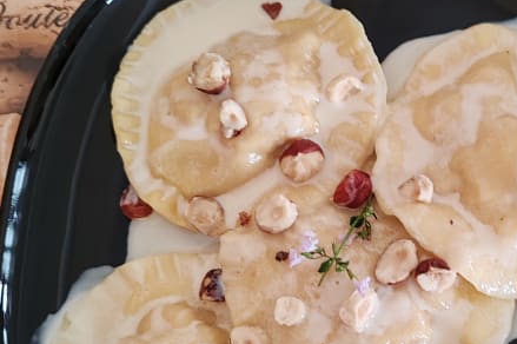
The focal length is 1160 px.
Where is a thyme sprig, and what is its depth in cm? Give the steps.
Position in the image: (340, 245)
Opposite edges: (319, 284), (373, 200)
Size in pixels = sqrt((373 - 319)^2 + (284 - 200)^2) = 100 px
Real size ≈ 3.4 cm
Depth = focal length * real size / size in pixels = 1160 * 3.4 / 100 = 39.4 cm
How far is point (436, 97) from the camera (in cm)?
41.2
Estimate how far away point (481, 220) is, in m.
0.397
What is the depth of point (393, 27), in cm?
43.3
